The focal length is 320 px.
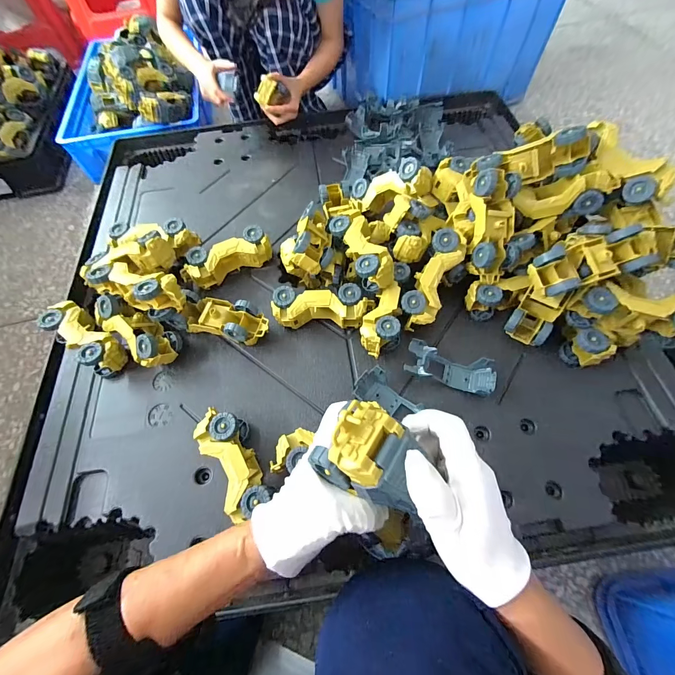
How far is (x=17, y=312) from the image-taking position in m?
0.809

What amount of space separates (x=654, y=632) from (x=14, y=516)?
0.875 meters

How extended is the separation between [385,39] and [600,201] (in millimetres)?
667

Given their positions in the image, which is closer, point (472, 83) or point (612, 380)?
point (612, 380)

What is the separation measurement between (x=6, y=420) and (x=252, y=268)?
625mm

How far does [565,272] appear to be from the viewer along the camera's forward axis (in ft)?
1.557

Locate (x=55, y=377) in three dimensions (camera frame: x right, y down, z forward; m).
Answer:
(-0.492, 0.070, 0.562)

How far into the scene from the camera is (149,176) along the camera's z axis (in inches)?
31.28

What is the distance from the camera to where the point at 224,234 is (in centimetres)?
67.5

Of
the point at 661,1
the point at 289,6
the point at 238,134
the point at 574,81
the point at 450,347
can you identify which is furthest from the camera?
the point at 661,1

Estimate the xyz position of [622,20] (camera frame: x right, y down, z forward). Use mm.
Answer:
(1072, -1192, 1210)

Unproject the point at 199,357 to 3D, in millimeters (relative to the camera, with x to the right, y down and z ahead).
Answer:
(-242, 35, 565)

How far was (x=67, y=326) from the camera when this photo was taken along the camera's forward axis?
538 mm

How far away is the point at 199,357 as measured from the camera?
56.5 centimetres

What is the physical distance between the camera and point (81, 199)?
972 millimetres

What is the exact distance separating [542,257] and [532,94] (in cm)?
99.6

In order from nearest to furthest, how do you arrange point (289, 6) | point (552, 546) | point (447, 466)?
point (447, 466) < point (552, 546) < point (289, 6)

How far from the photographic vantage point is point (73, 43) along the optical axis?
4.312 ft

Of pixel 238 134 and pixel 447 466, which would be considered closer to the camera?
pixel 447 466

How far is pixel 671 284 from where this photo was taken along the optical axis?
0.713 meters

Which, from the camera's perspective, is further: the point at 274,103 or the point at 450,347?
the point at 274,103

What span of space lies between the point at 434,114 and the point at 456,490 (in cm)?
90.2

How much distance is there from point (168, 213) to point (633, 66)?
1.518 m
